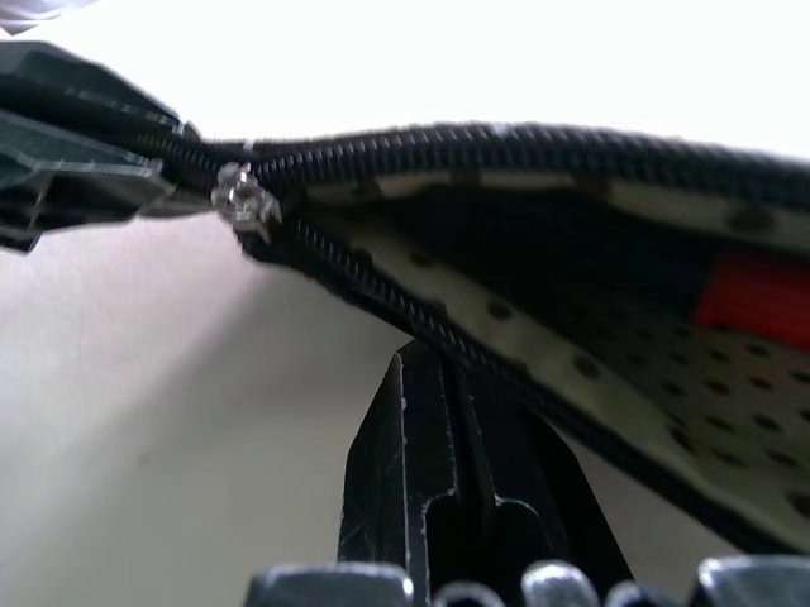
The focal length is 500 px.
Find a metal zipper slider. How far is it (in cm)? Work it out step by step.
Location: (242, 195)
Edges: (219, 172), (270, 234)
Span in the image = sqrt((270 - 219)**2 + (234 - 172)**2) = 80 px
Actual span ~ 1.1 cm
Distance = focal length * actual span / span in the image = 500 * 1.1 / 80 = 6.9 cm
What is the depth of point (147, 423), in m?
0.12
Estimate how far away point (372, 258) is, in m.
0.07
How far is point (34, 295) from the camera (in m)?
0.17
